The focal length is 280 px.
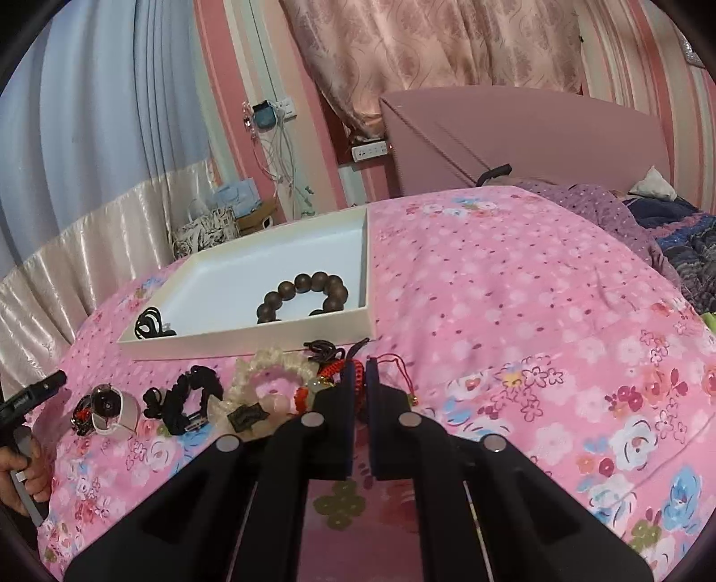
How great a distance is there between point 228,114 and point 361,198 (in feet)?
2.382

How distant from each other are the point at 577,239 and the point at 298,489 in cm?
36.0

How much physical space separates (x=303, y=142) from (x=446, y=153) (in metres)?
0.580

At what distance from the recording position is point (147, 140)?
22.23 inches

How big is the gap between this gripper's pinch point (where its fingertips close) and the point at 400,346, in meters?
0.078

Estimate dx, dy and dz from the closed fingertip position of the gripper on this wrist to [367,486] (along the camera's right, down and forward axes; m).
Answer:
(0.004, 0.064, -0.010)

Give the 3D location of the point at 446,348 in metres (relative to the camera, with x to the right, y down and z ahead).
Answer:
(0.062, 0.039, 0.187)

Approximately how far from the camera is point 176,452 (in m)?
0.151

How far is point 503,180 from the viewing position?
35.83 inches

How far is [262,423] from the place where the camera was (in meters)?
0.158

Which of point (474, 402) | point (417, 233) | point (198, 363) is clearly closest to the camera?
point (474, 402)

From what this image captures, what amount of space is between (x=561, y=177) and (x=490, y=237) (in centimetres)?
108.7

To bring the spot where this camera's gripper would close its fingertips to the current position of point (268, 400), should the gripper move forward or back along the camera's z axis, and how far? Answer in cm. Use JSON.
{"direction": "forward", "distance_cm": 5.2}

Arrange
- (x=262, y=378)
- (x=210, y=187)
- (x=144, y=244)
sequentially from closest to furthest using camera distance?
1. (x=262, y=378)
2. (x=144, y=244)
3. (x=210, y=187)

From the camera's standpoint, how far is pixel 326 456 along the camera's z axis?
0.218 feet

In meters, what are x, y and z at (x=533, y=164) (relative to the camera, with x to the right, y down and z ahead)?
(0.750, -0.552, 0.914)

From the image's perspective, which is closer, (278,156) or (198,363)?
(198,363)

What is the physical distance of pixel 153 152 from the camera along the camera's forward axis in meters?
0.608

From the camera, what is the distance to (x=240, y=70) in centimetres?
81.0

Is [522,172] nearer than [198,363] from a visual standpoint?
No

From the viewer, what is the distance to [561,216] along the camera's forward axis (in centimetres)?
30.9

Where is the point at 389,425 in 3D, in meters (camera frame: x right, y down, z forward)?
(0.010, 0.040, 0.077)

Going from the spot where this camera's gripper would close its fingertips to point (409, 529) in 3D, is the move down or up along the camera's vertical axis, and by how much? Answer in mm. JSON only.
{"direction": "down", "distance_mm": 75}

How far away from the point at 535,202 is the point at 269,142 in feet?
3.457

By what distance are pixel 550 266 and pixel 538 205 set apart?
0.631ft

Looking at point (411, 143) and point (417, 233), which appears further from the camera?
point (411, 143)

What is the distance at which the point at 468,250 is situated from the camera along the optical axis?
0.922ft
